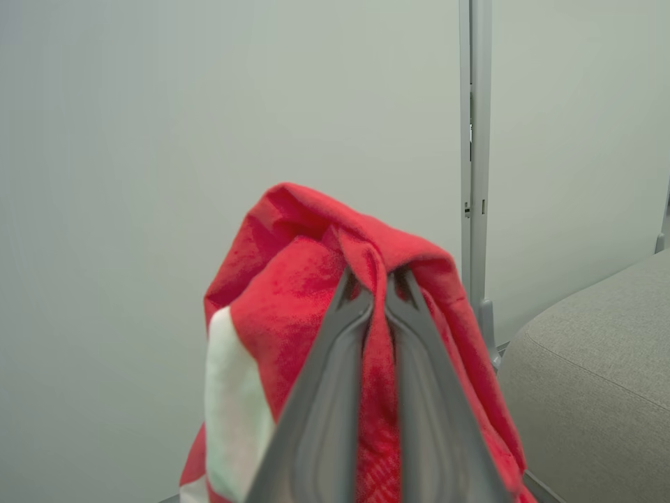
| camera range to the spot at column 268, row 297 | 10.1cm |
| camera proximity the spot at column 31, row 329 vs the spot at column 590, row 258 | The spot at column 31, row 329 |
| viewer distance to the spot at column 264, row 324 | 9.5cm |
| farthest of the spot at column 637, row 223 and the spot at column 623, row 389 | The spot at column 637, row 223 |
